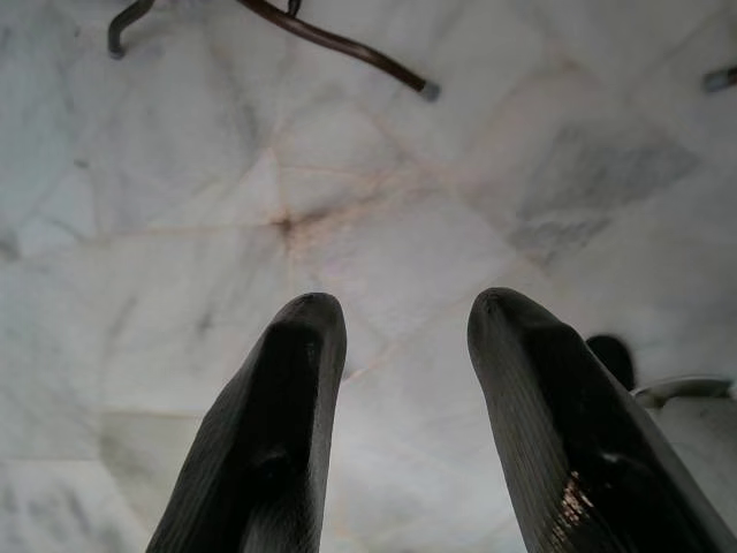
Operator: What's the distance from my viewpoint to the point at (395, 399) in centimetres?
Robot: 70.3 cm
Operator: what depth is the point at (128, 446) at
Report lengths in centimetres.
Robot: 84.5 cm
Operator: how far between the pale grey-white marble floor at (369, 173) and the point at (128, 446)
Report lengths in centimetres.
Robot: 65.5 cm
Operator: Q: distance between the point at (395, 399) and the point at (43, 279) in centimetres?
Robot: 75.0 cm
Operator: What's the extra depth of the point at (6, 59) beyond the pale grey-white marble floor at (369, 173) in centimetres?
Robot: 25.0 cm
